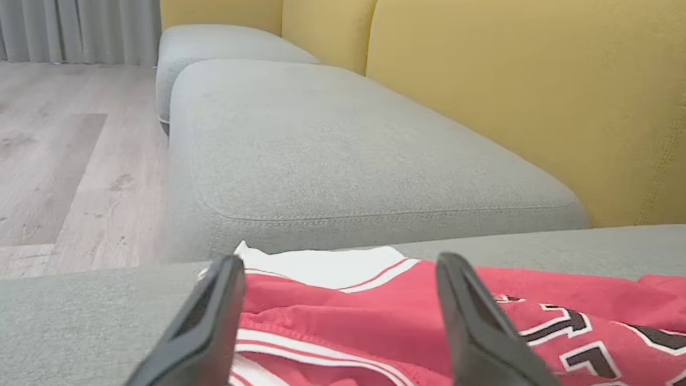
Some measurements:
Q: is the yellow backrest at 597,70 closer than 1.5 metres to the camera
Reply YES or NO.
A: YES
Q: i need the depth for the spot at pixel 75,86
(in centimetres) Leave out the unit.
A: 252.7
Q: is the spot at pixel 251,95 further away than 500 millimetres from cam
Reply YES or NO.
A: YES
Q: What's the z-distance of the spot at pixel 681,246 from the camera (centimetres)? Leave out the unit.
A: 46.5
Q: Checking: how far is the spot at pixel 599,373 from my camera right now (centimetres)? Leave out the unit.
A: 22.1
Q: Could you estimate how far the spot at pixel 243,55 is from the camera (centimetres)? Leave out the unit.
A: 166.7
